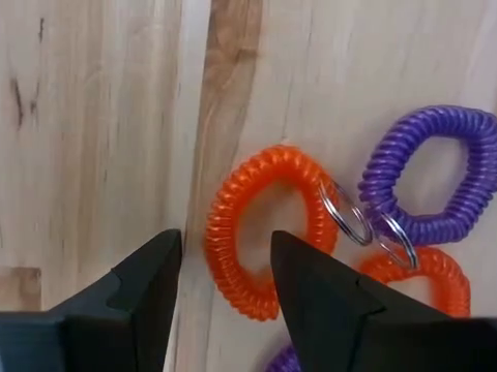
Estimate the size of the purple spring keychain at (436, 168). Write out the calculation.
Physical size ≈ 4.4 cm
Opposite edges: (409, 236), (462, 107)
Size in the image = sqrt((462 - 409)^2 + (236 - 107)^2) = 139 px
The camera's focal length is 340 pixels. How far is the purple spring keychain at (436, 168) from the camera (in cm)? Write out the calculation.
Depth = focal length * physical size / size in the image = 340 * 4.4 / 139 = 10.8 cm
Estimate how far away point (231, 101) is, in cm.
10.2
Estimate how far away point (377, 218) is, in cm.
10.9
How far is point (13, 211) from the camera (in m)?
0.101
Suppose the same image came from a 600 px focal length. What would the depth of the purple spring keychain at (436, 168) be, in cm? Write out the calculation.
Depth = focal length * physical size / size in the image = 600 * 4.4 / 139 = 19.0 cm
